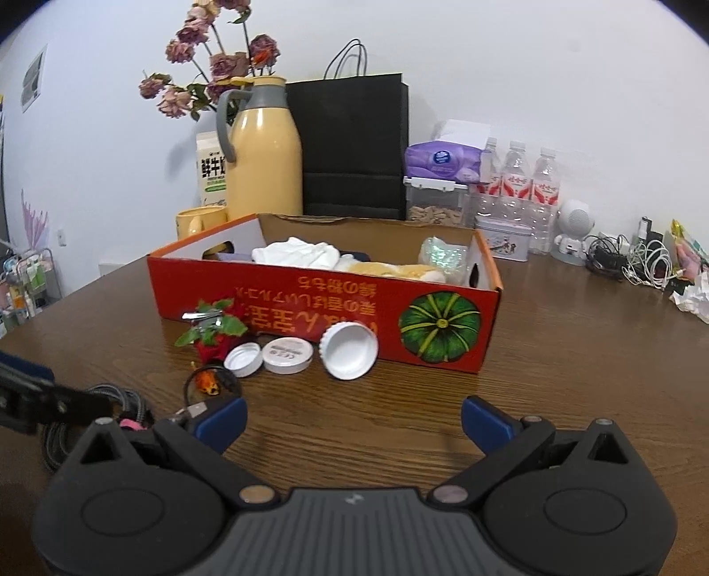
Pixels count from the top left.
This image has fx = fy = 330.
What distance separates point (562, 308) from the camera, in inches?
Its depth is about 14.3 in.
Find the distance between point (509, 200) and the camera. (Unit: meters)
Close to 0.571 m.
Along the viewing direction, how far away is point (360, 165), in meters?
About 0.569 m from the camera.
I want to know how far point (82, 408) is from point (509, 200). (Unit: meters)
The distance is about 0.692 m.
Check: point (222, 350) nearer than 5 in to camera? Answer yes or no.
no
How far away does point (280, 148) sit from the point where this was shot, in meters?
Maybe 0.478 m.
